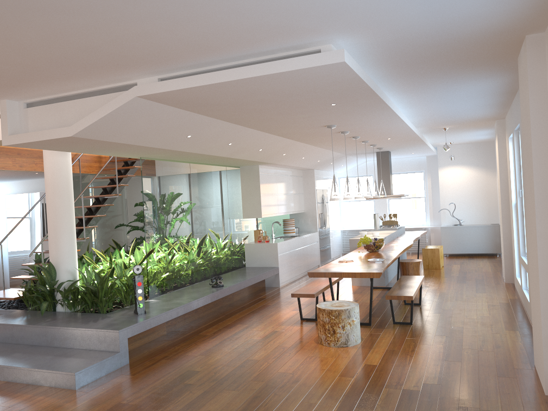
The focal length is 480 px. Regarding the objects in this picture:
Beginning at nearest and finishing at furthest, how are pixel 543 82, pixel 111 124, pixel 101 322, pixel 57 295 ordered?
1. pixel 543 82
2. pixel 111 124
3. pixel 101 322
4. pixel 57 295

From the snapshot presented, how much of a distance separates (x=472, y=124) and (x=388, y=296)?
13.7ft

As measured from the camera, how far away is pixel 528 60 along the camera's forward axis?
11.8 ft

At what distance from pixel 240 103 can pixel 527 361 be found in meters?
3.53

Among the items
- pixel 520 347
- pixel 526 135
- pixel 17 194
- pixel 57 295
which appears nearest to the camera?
pixel 526 135

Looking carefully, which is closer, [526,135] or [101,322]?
[526,135]

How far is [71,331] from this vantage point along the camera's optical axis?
5.08 m

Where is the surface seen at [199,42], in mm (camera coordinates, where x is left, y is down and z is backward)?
(520, -1131, -3342)

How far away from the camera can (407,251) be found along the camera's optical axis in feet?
42.4

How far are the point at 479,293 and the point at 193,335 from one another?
436 centimetres

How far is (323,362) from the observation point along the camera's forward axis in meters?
4.62

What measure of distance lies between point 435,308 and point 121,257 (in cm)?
443

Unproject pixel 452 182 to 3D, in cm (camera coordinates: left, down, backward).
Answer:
(-441, -58, -1193)

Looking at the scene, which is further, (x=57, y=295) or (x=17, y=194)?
(x=17, y=194)

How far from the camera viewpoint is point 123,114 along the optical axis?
430 cm

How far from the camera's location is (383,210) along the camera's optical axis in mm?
13135

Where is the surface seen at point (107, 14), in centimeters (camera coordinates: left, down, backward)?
(96, -110, -277)

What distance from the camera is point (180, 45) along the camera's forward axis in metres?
3.39

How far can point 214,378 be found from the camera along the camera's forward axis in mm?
4371

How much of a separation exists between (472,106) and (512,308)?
273 centimetres

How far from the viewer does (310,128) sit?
21.4ft

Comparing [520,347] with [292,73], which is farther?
[520,347]

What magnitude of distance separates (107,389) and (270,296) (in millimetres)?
3984
